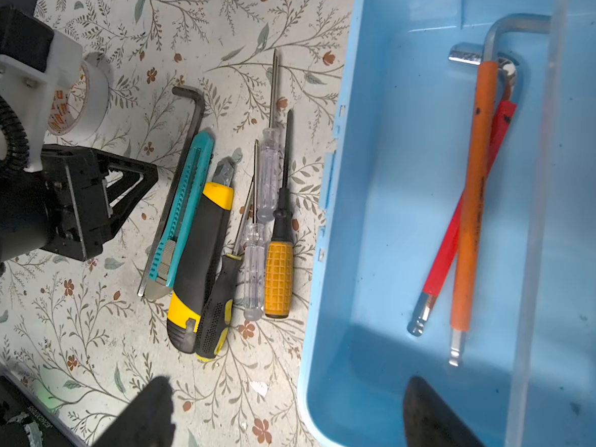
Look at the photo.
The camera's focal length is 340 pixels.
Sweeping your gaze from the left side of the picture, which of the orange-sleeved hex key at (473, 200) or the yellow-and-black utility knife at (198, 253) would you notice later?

The orange-sleeved hex key

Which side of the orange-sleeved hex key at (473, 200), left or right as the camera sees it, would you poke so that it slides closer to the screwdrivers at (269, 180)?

Right

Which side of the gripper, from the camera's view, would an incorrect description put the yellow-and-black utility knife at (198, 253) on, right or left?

Right

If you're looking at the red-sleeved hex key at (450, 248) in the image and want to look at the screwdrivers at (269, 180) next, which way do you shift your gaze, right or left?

Left

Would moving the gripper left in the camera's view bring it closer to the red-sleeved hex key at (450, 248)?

No

